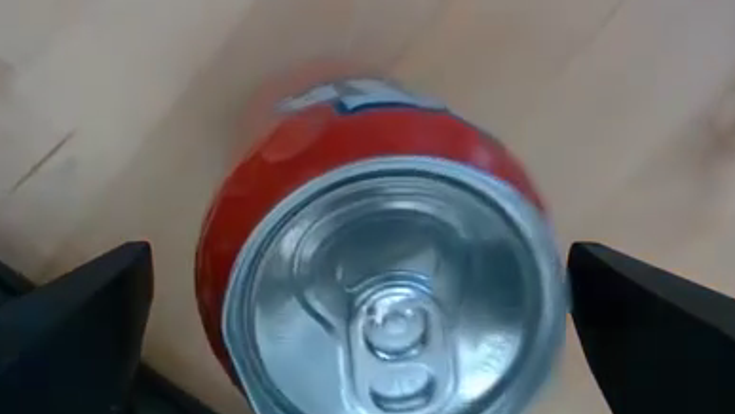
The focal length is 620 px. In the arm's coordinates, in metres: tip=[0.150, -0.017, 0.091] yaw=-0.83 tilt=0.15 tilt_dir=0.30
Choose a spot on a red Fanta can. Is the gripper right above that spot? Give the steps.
Red Fanta can: pixel (378, 295)
Going straight down, the gripper lands at: (354, 267)
Offset right in the picture ≈ 0.003 m
Offset up in the picture ≈ -0.003 m
Picture right, in the arm's axes = (cos(yaw), sin(yaw)) = (cos(-0.83), sin(-0.83)) = (0.675, -0.738)
Picture up, in the arm's axes = (-sin(yaw), cos(yaw)) = (0.738, 0.675)
Move = offset right · picture right + offset up · picture up = 0.003 · (0.675, -0.738) + (-0.003) · (0.738, 0.675) = (0.000, -0.004) m
Target = tip + move = (0.150, -0.017) + (0.000, -0.004) = (0.150, -0.021) m
Length of the move = √(0.000² + (-0.004)²) = 0.004 m
Lined up (within 0.02 m)? 0.004 < 0.02, so yes
